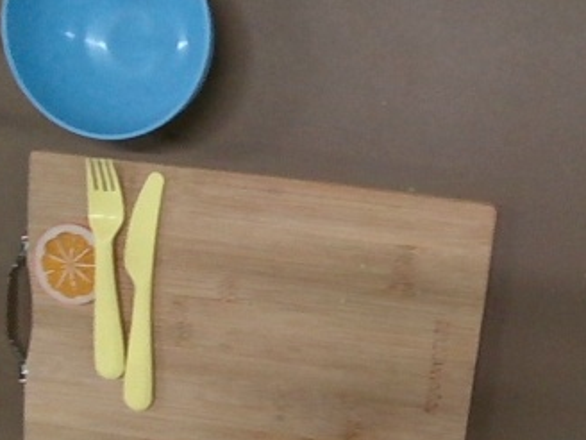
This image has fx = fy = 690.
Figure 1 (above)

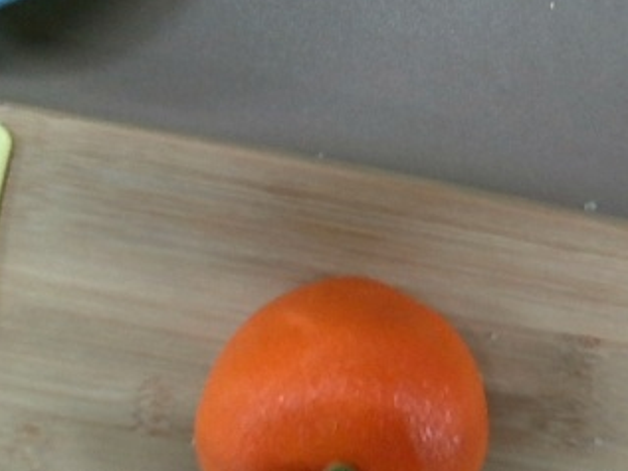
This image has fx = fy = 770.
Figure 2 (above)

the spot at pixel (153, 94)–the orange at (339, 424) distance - 11.7 cm
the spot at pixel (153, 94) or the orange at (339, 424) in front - the orange at (339, 424)
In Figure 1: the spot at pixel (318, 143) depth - 48.9 cm
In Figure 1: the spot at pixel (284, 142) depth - 49.4 cm
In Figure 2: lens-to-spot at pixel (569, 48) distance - 22.0 cm
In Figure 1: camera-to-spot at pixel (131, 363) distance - 51.6 cm
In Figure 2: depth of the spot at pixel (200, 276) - 22.9 cm
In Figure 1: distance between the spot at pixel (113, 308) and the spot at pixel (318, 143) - 18.9 cm
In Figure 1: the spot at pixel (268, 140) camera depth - 49.6 cm
